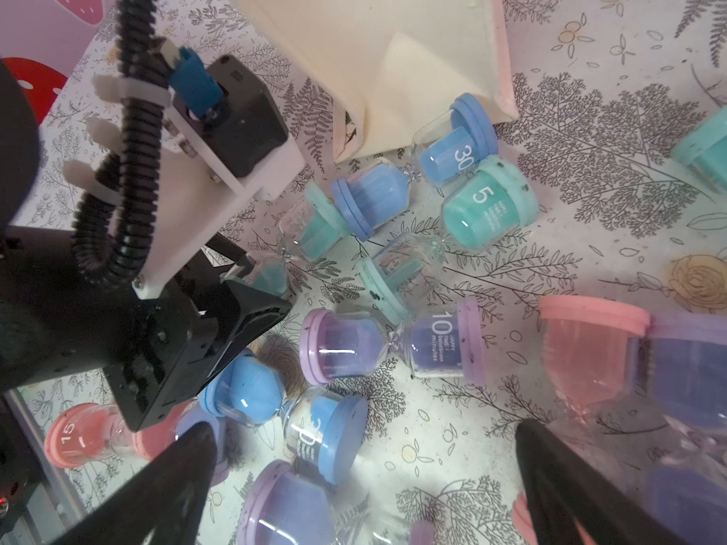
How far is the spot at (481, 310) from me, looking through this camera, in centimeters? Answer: Roughly 19.0 centimeters.
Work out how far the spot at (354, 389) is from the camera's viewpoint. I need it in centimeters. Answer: Roughly 20.6 centimeters.
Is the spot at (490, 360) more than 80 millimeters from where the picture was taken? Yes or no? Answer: Yes.
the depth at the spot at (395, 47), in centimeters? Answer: Roughly 19.2 centimeters.
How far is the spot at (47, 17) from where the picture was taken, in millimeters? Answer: Roughly 428 millimeters.
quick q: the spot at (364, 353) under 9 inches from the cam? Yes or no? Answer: Yes.
